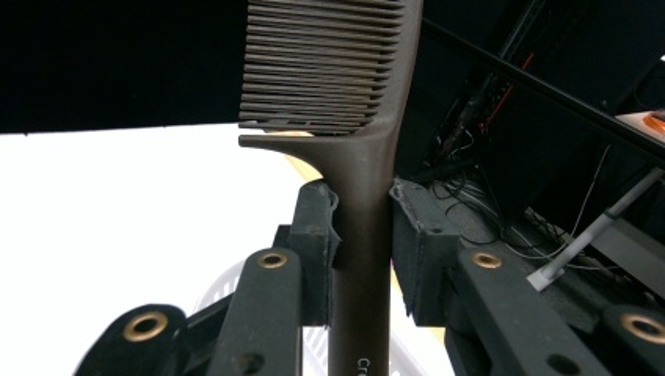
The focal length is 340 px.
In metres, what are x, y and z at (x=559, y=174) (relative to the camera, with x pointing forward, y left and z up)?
(1.270, -0.852, 0.048)

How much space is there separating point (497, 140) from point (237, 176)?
1.564 meters

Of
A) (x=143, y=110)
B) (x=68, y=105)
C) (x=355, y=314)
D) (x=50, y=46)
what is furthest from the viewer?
(x=143, y=110)

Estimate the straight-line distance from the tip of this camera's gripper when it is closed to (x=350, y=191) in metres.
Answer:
0.021

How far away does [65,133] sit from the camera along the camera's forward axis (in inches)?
13.63

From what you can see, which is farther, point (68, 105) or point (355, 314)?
point (68, 105)

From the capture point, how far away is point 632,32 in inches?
42.71

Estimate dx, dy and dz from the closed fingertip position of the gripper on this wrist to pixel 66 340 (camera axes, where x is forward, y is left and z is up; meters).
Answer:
(0.096, 0.172, -0.088)

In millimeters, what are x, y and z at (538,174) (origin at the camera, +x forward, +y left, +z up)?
(1335, -814, 50)

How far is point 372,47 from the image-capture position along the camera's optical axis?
92 mm

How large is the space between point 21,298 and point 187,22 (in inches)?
24.15

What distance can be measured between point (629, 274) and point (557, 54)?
0.913m

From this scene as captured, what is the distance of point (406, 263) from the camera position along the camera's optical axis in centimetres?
8.3

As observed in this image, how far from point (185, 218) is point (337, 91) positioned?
259 mm

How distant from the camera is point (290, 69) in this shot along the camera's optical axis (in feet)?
0.305

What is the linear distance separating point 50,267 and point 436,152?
1.546 m

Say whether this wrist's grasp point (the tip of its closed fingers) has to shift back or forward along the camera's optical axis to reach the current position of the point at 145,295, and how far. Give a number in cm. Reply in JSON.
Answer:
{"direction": "forward", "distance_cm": 13.1}

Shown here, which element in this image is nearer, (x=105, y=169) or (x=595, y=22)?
(x=105, y=169)

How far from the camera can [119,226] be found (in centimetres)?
28.2

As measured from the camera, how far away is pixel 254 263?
0.068m

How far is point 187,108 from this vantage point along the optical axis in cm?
75.4

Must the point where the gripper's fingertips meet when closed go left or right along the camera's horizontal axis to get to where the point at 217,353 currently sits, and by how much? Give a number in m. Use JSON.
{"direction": "left", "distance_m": 0.025}

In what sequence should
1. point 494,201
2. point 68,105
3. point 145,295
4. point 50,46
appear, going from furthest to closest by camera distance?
point 494,201, point 68,105, point 50,46, point 145,295

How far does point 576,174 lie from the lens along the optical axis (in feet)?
4.631

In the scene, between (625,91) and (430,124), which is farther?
(430,124)

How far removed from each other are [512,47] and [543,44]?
125 millimetres

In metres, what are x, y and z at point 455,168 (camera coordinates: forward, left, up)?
(1.723, -0.626, 0.096)
